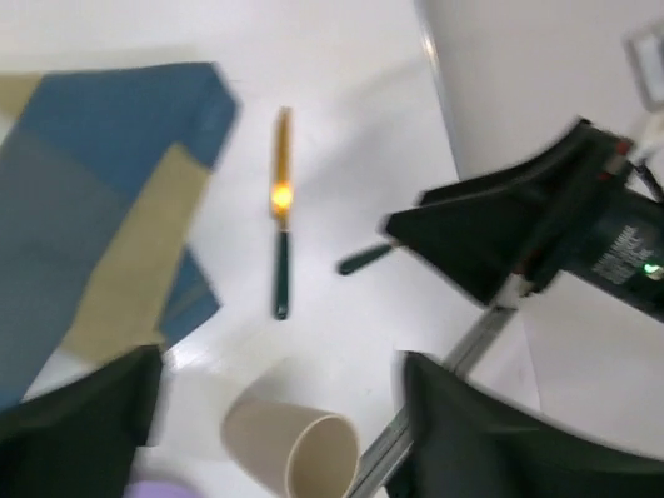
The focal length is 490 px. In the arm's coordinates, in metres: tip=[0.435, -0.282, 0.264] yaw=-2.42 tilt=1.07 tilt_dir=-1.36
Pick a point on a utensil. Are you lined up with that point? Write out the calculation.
Utensil: pixel (280, 188)
Spot straight below the gripper: (58, 323)
Offset right in the image ≈ 0.193 m
Offset up in the image ≈ 0.118 m
Image right, in the arm's axes = (cos(yaw), sin(yaw)) = (cos(-2.42), sin(-2.42)) = (-0.751, -0.661)
Image up, in the arm's axes = (-sin(yaw), cos(yaw)) = (0.661, -0.751)
Move = offset right × image right + offset up × image up = 0.193 × (-0.751, -0.661) + 0.118 × (0.661, -0.751) = (-0.067, -0.216) m
Target = tip + move = (0.435, -0.282) + (-0.067, -0.216) = (0.368, -0.498) m
Distance to move = √((-0.067)² + (-0.216)²) = 0.226 m
Lined up (within 0.02 m)? 0.226 ≥ 0.02, so no
